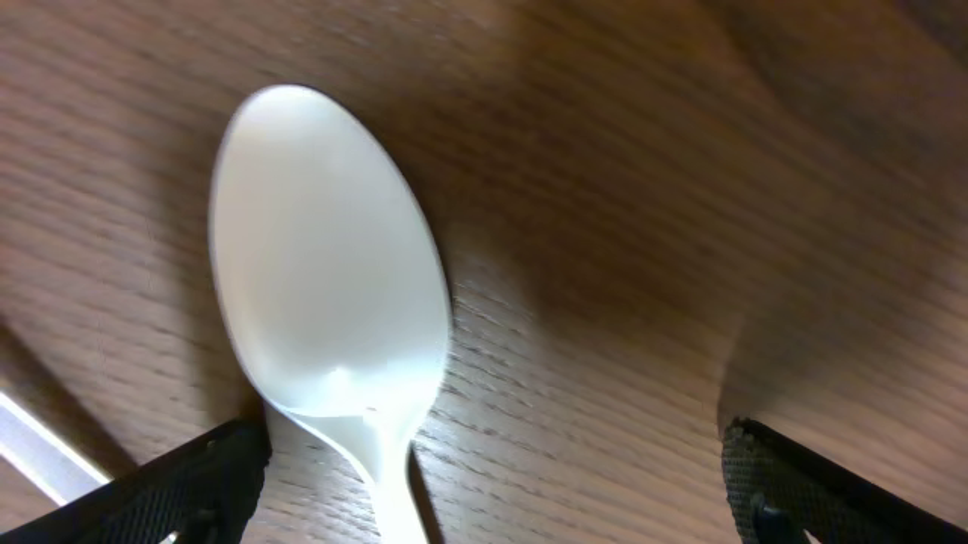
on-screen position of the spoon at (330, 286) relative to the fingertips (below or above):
above
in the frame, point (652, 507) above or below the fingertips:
below
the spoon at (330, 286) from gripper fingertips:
43 millimetres
